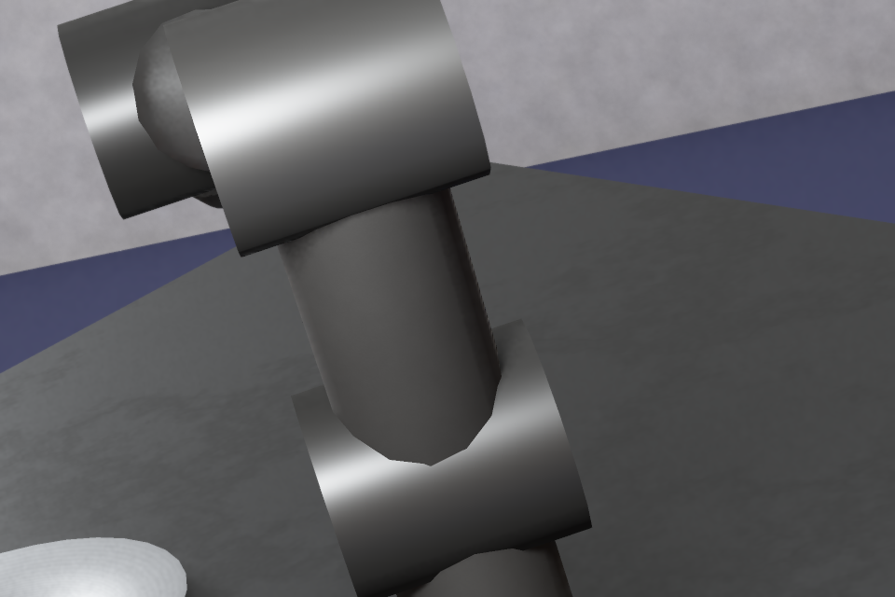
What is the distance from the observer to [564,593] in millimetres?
1472

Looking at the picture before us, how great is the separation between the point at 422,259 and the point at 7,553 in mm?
608

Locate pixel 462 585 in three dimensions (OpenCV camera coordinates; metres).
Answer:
(0.007, 0.122, 1.441)

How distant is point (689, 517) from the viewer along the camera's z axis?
1.72 metres

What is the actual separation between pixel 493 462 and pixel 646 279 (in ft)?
2.08

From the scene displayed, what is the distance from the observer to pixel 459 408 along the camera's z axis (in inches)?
55.14

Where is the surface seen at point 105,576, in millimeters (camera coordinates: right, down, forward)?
(-185, 151, 1836)

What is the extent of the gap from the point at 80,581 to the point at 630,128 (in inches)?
108.38

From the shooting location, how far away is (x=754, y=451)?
5.797 ft

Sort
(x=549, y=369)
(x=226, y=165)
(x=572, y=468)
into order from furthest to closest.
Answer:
1. (x=549, y=369)
2. (x=572, y=468)
3. (x=226, y=165)

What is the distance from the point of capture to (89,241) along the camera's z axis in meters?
4.77

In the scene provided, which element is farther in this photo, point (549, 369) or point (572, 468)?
point (549, 369)

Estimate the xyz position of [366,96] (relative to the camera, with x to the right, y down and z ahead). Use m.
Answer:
(-0.031, -0.077, 1.295)

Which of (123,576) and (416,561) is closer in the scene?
(416,561)

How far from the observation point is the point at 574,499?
1.43 m

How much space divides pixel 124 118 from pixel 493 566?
28.3 centimetres

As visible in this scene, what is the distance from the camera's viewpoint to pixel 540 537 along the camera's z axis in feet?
4.73

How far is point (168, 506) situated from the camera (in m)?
1.93

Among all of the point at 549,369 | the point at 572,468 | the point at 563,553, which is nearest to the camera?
the point at 572,468

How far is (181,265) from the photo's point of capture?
4631 mm

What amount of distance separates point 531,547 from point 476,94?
123.49 inches

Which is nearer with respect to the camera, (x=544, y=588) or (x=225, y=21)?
(x=225, y=21)

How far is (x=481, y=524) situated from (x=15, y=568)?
52.5 centimetres
